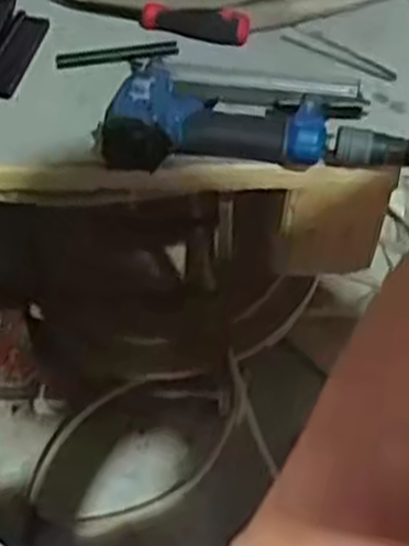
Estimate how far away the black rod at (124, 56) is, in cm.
79.7
